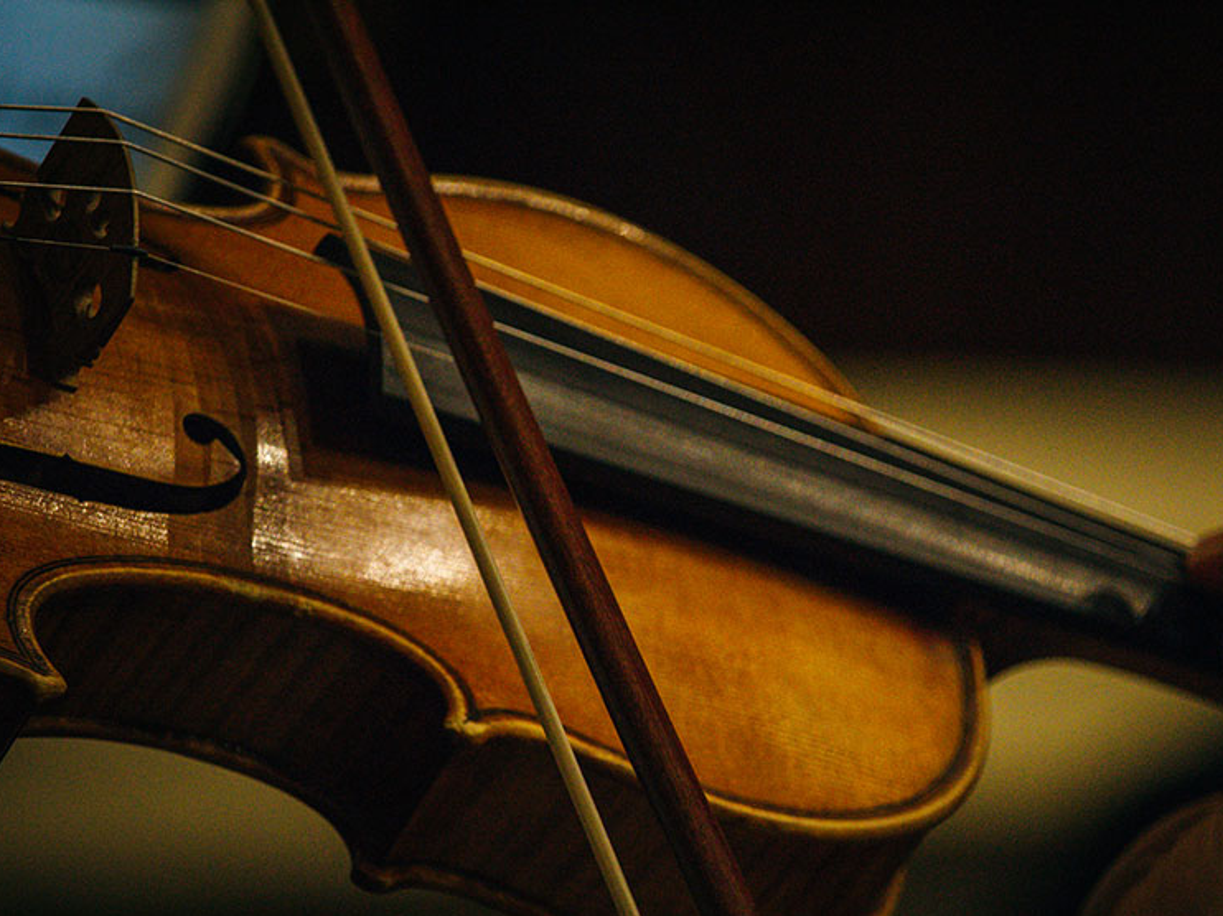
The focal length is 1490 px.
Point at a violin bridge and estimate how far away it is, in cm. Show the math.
Location: (78, 247)
Endpoints: (61, 383), (91, 102)
Span in the image = √((91 − 61)² + (383 − 102)²) = 283 px
Physical span ≈ 3.8 cm
Distance from the camera = focal length × physical span ÷ span in the image = 1490 × 3.8 ÷ 283 = 20.0 cm
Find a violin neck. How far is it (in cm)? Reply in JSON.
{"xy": [882, 511], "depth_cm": 26.4}
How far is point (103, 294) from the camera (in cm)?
19.3
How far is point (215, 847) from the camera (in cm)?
31.8
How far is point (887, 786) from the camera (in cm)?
23.9
